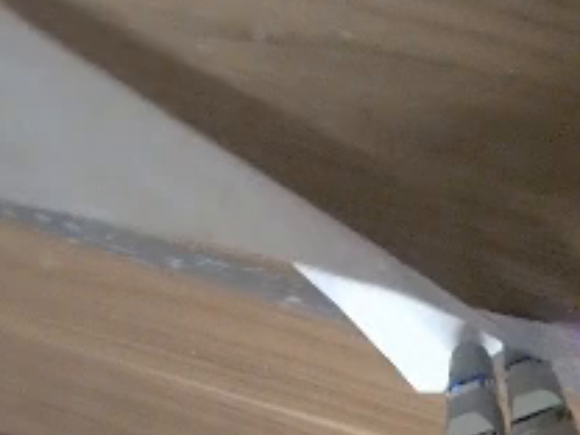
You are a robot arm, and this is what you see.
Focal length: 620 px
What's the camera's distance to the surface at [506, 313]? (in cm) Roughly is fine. Depth: 18 centimetres.
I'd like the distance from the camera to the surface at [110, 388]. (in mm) That's 327 millimetres.
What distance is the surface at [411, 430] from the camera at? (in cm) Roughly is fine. It's 25 centimetres away.
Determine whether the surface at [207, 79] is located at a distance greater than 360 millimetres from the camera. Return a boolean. false
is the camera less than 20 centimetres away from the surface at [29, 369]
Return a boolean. false
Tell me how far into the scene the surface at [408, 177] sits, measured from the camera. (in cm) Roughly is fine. Roughly 16 centimetres from the viewpoint.
